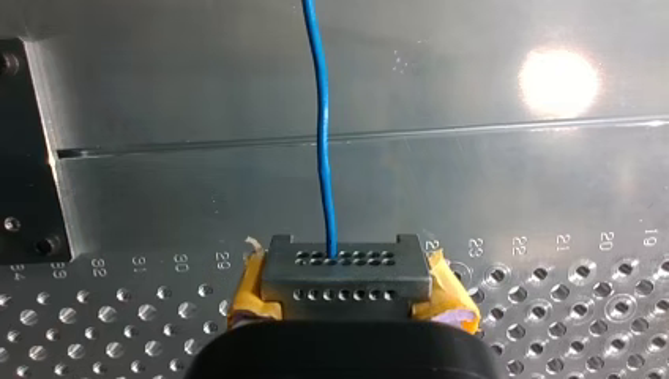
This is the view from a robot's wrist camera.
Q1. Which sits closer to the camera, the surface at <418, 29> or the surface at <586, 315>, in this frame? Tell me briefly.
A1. Pretty sure it's the surface at <418, 29>.

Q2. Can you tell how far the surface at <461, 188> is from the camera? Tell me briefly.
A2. Roughly 21.6 centimeters.

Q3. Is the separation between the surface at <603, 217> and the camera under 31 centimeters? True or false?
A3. true

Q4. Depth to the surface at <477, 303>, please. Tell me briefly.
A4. I'd say 23.1 centimeters.

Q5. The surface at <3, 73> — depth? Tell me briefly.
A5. Roughly 20.1 centimeters.

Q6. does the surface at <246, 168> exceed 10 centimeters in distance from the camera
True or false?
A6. true

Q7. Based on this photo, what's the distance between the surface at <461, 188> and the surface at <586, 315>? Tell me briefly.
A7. My estimate is 9.0 centimeters.

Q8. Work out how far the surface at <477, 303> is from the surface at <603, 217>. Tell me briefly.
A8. Looks like 7.0 centimeters.

